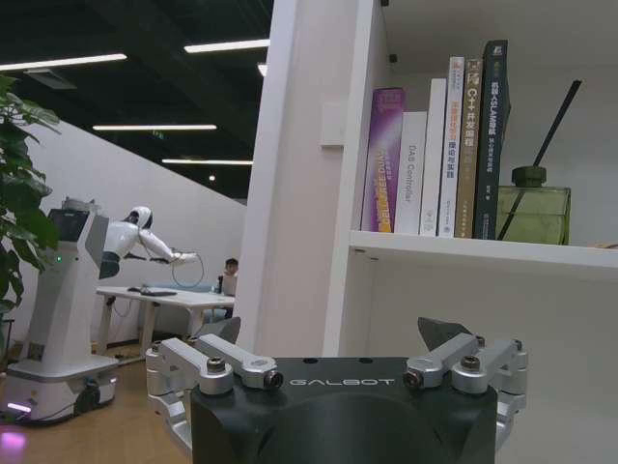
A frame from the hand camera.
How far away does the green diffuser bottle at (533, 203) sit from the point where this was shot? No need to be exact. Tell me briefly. 0.5 m, roughly.
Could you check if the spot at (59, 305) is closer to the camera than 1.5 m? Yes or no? No.
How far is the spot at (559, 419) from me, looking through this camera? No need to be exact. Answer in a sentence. I'd say 0.5 m.
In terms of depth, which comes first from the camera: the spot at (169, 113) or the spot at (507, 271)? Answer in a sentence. I'd say the spot at (507, 271).
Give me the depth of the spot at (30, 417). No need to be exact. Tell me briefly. 2.1 m.
